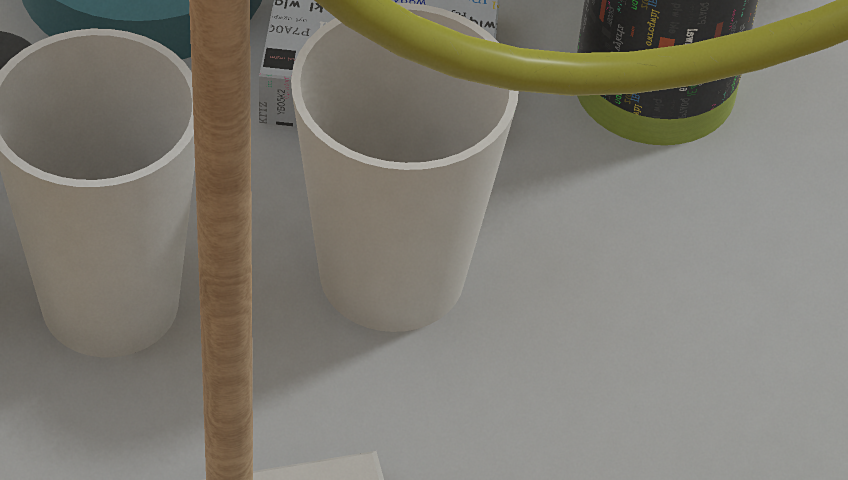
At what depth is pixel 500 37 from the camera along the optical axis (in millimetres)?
927

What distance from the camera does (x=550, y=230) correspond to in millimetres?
865

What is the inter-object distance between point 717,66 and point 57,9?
0.36 metres

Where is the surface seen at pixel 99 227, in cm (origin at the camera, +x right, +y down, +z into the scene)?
(-10.4, -0.4, 75.0)

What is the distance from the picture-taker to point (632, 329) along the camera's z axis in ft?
2.75

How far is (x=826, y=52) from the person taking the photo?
3.054ft

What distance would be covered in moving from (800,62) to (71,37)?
30.7 centimetres

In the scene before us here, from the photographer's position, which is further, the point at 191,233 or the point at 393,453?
the point at 191,233

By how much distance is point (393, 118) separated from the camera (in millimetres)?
826

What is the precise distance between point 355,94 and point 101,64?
0.09m

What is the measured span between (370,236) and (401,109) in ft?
0.20

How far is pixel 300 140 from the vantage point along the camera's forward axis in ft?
2.55

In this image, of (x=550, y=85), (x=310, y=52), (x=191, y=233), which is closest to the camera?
(x=550, y=85)

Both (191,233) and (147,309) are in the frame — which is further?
(191,233)

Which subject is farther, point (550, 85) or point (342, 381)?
point (342, 381)

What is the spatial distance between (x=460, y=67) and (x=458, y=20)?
21.0cm

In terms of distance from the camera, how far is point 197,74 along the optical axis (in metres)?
0.56

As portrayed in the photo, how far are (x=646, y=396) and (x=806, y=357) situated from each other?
0.06 m

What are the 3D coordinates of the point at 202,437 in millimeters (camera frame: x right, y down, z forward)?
(-76, 67, 799)

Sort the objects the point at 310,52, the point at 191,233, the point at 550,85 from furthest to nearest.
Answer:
the point at 191,233
the point at 310,52
the point at 550,85

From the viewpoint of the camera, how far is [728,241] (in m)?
0.87

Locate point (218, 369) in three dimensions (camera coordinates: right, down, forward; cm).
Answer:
(-5.8, 3.6, 65.5)

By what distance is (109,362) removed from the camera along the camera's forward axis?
817 mm
